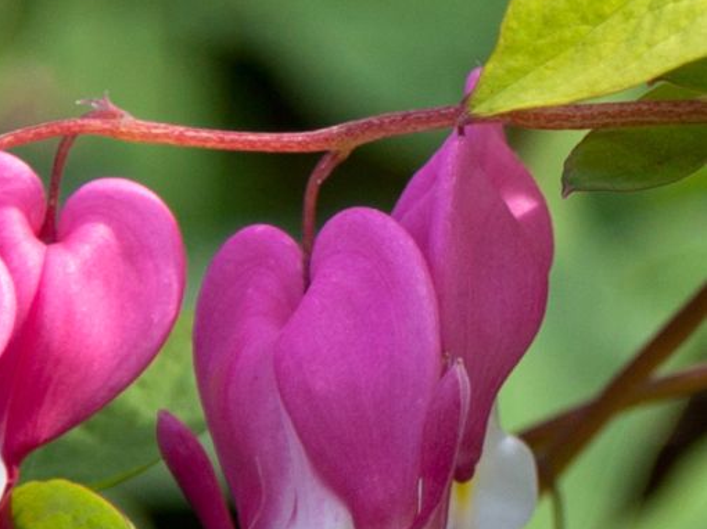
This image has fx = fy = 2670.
Could you work out the distance between the surface at <492, 357> and the heart-shaped petal at <481, 261>? Answer in a sentence.
Answer:
The surface at <492, 357> and the heart-shaped petal at <481, 261> sit about 6 millimeters from each other.
Check: the heart-shaped petal at <481, 261> nearer than 200 millimeters to camera?
Answer:
Yes
From the viewpoint of this shot, is the surface at <492, 357> under 300 millimeters away?
Answer:
Yes
Give me the range from the camera to the surface at <381, 261>. Answer in a sentence.
Answer:
The surface at <381, 261> appears at a camera distance of 166 millimeters.
If I'm looking through this camera, how far away is the surface at <269, 456>? Answer in a sentence.
Answer:
Looking through the camera, the surface at <269, 456> is about 168 millimeters away.
